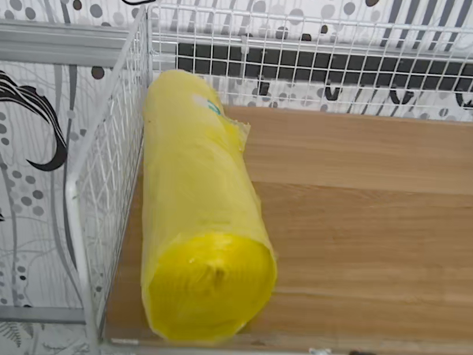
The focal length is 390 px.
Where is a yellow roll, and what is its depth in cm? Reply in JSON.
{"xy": [209, 262], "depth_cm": 13.4}
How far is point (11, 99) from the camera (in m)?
0.45
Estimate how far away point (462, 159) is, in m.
0.28
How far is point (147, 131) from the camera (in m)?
0.20
